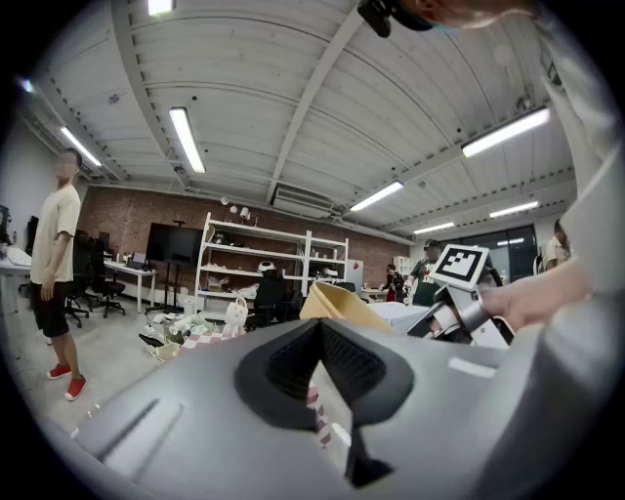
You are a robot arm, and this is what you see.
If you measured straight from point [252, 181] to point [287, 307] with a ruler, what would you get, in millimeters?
Best guess: 2491 millimeters.
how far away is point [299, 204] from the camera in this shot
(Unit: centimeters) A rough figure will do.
Close to 304 centimeters.
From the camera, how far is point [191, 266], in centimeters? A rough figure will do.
It's roughly 229 centimeters from the lens.
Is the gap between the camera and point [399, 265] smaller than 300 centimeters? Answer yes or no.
No.
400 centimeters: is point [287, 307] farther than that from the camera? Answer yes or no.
No.
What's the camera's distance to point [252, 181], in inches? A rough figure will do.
The depth is 107 inches.
